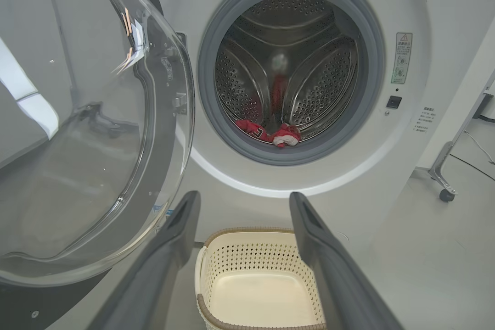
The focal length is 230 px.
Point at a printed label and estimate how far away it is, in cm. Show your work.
Location: (402, 37)
Endpoints: (399, 83), (405, 33)
Size in pixels = √((405 − 399)² + (83 − 33)²) = 50 px
True size ≈ 7.5 cm
Distance = focal length × true size ÷ size in pixels = 230 × 7.5 ÷ 50 = 34.5 cm
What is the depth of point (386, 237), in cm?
72.2
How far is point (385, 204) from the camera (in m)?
0.48
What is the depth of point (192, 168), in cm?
46.1
